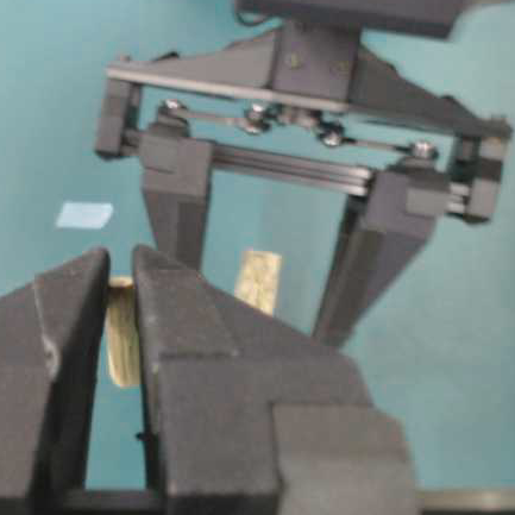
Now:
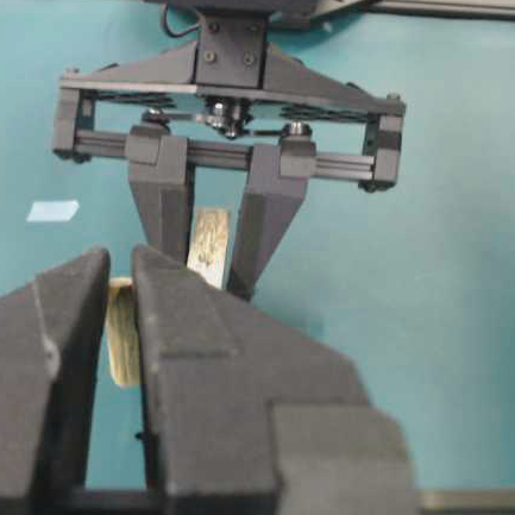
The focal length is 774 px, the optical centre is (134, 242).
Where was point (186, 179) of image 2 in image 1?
moved
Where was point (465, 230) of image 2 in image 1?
out of view
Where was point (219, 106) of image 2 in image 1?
moved
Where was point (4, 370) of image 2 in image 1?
on the gripper
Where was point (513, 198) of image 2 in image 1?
out of view
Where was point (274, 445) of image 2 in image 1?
on the gripper
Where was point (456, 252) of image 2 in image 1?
out of view
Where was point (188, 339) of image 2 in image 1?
on the gripper
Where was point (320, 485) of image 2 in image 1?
on the gripper
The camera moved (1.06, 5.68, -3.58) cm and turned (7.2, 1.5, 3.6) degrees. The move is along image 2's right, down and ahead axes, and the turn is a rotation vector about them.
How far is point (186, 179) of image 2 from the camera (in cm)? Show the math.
Match in image 1: it moved, so can't triangulate
Depth by eye ≈ 32.8 cm
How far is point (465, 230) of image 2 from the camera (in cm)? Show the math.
Match in image 1: out of view, so can't triangulate
Depth by eye ≈ 41.7 cm
